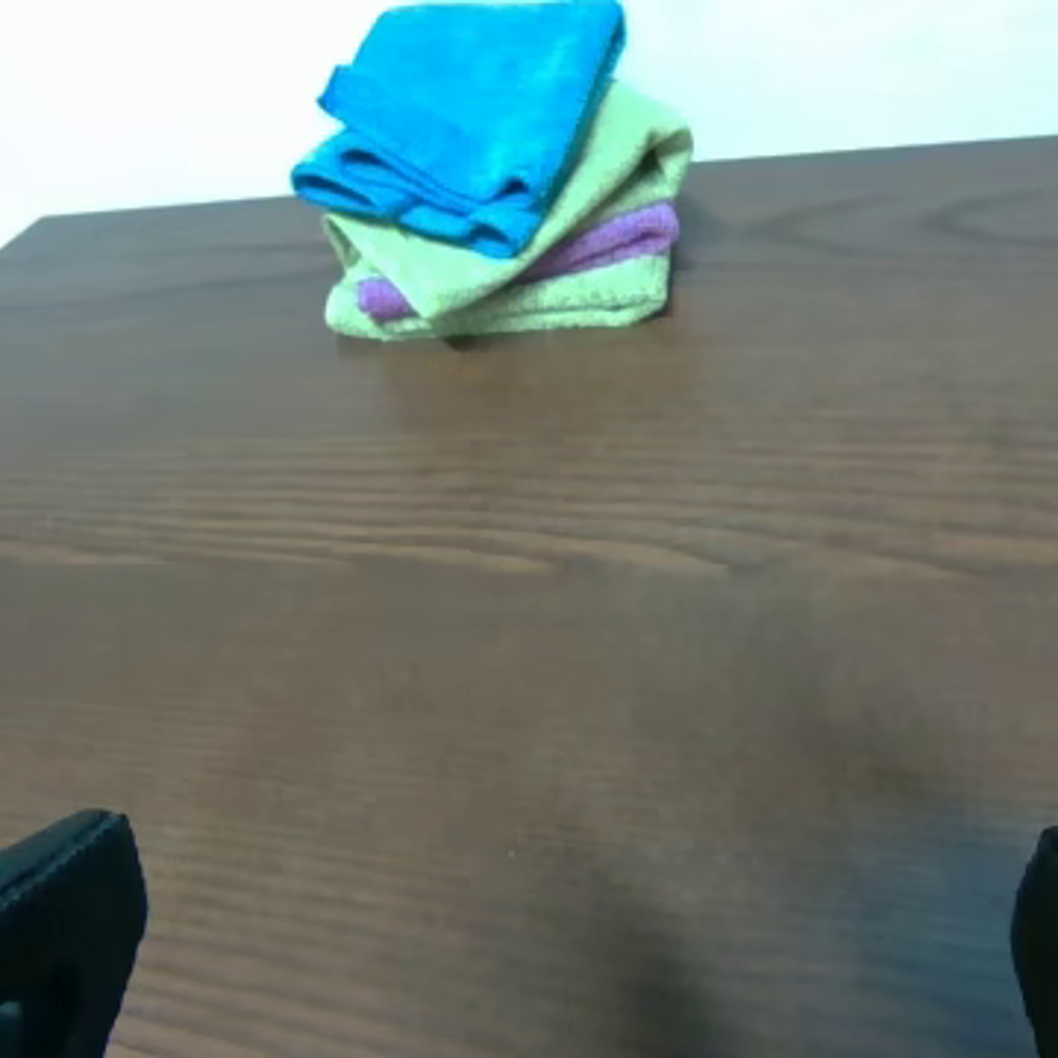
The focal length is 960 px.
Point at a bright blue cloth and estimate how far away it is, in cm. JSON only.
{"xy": [462, 98], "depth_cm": 43.0}
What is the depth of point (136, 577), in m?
0.368
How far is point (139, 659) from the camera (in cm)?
33.5
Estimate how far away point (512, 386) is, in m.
0.427
